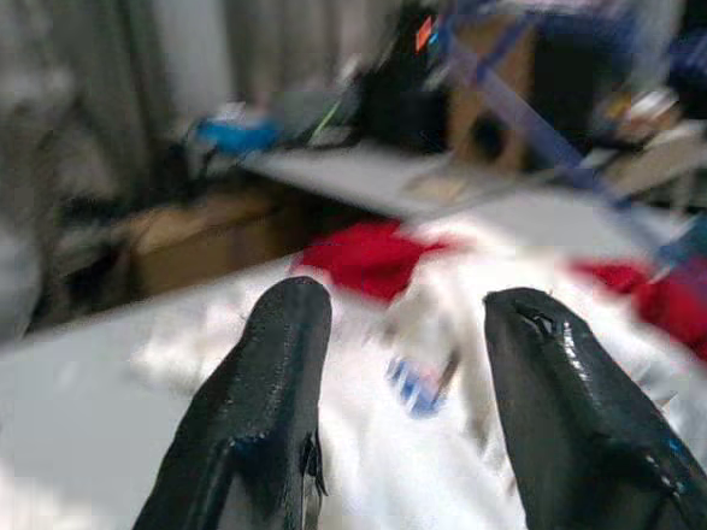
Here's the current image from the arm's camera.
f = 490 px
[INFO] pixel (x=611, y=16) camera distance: 33.5 in
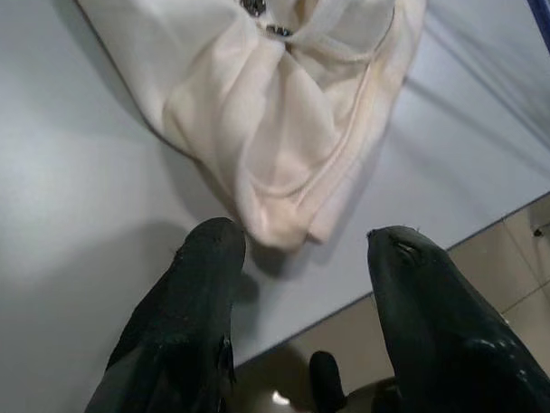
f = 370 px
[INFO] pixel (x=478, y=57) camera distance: 8.5 in
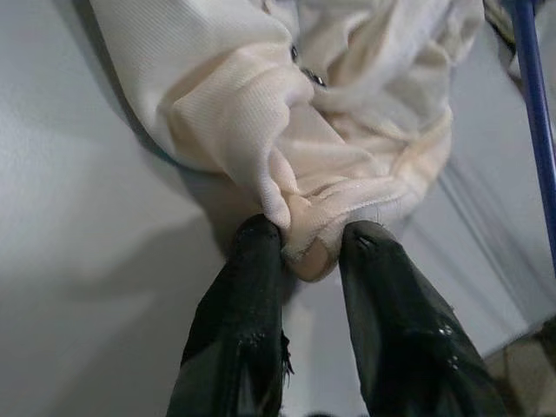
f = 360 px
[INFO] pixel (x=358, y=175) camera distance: 4.8 in
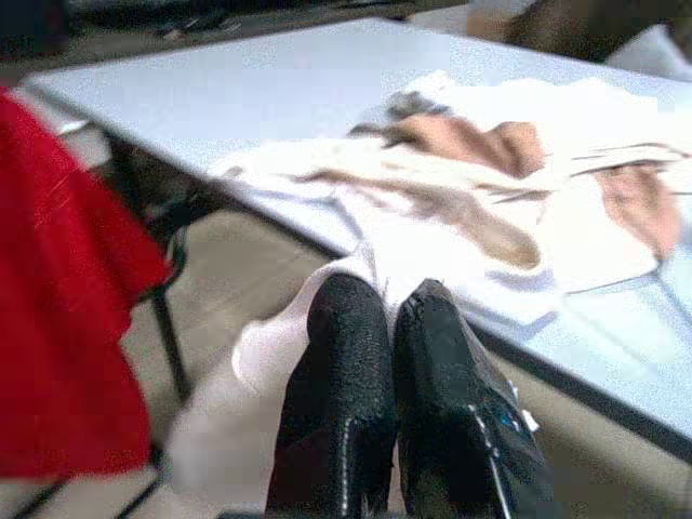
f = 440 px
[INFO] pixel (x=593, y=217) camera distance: 13.0 in
